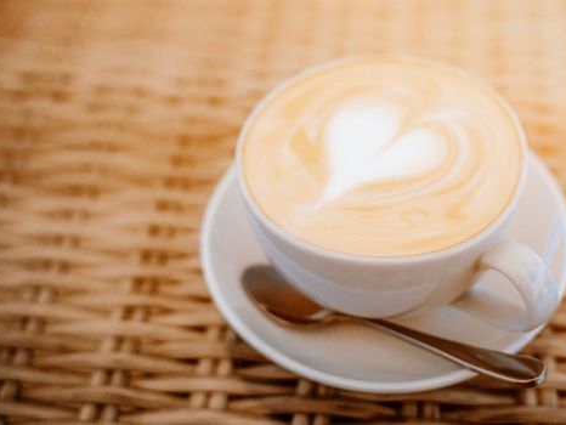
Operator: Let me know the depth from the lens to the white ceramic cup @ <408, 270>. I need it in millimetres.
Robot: 318 millimetres
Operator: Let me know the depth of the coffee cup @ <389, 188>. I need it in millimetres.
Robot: 347 millimetres
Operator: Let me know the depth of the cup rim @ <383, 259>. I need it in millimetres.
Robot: 316 millimetres
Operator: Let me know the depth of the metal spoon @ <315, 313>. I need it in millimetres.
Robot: 361 millimetres
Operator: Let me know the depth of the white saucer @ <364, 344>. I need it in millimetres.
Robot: 360 millimetres
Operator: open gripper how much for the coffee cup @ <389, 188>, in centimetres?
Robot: 9.9 centimetres
